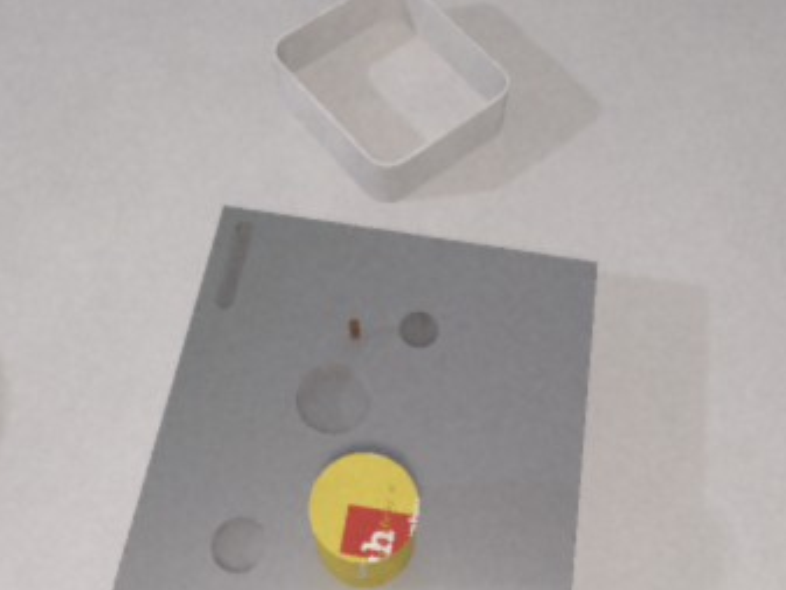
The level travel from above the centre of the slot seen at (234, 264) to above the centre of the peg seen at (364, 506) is 14 centimetres.
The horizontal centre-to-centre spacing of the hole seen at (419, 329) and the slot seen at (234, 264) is 9 centimetres.
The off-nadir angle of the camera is 26°.
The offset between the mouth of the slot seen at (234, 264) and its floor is 1 centimetre.
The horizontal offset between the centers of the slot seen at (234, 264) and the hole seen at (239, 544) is 13 centimetres.
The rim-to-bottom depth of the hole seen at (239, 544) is 1 centimetre.
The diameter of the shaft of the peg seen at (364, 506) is 4 centimetres.
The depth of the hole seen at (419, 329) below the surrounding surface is 2 centimetres.
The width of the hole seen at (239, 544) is 2 centimetres.
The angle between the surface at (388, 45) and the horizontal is 0°.
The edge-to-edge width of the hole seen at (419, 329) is 2 centimetres.
